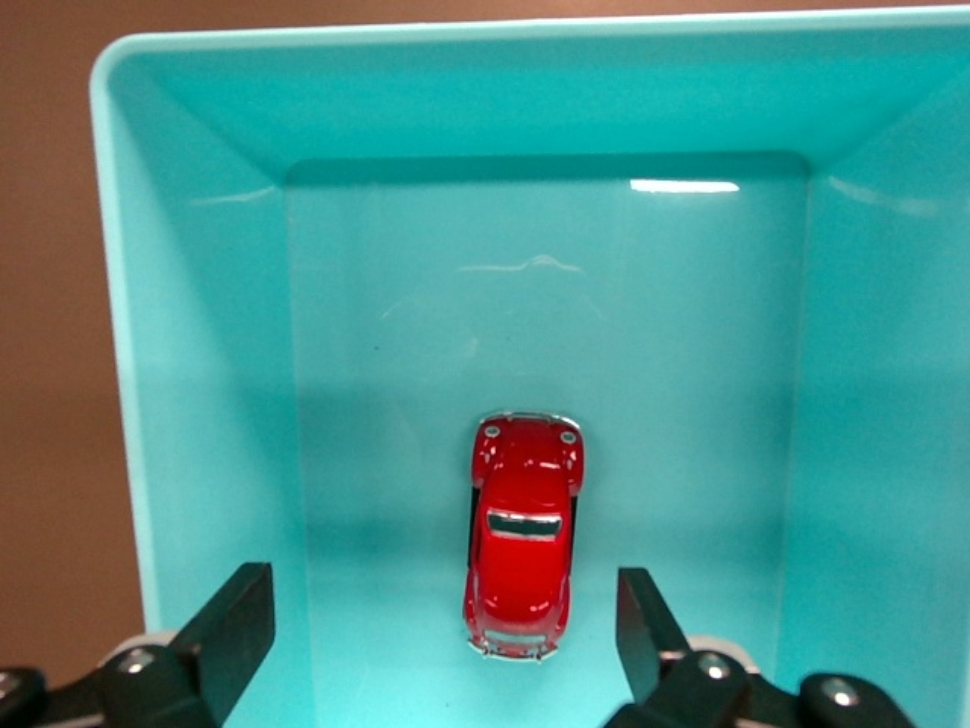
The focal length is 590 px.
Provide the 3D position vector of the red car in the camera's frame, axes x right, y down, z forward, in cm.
1.4, 6.4, 22.5
